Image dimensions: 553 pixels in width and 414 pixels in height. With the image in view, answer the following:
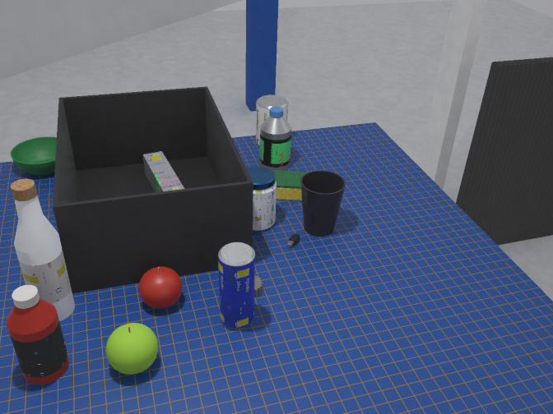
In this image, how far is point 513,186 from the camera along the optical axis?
2373mm

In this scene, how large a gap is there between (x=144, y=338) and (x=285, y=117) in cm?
70.1

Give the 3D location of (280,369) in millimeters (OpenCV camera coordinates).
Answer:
(5, 232, 811)

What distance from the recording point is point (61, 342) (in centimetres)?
77.1

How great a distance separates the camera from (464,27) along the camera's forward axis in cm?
208.9

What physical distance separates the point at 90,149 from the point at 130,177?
10.4cm

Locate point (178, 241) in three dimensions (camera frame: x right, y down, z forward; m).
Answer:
(-0.159, 0.057, 0.926)

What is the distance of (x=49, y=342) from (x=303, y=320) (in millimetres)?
368

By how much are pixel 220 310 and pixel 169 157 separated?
20.39 inches

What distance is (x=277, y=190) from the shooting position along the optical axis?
1158 millimetres

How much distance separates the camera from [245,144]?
136.7 cm

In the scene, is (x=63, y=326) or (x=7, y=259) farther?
(x=7, y=259)

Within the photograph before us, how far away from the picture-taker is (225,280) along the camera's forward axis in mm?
816

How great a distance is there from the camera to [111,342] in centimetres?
76.9

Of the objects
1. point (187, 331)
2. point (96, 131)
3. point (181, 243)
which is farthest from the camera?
point (96, 131)

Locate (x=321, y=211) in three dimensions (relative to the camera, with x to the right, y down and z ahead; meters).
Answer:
(0.081, 0.008, 1.030)

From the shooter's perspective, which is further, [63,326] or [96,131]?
[96,131]

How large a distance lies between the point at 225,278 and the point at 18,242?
0.291m

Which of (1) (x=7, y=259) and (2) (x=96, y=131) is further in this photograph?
(2) (x=96, y=131)

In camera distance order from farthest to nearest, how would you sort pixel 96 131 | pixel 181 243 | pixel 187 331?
pixel 96 131
pixel 181 243
pixel 187 331

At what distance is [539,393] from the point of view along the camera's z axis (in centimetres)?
79.1

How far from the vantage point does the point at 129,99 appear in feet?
3.868

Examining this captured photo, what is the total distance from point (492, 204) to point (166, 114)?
1.659 m
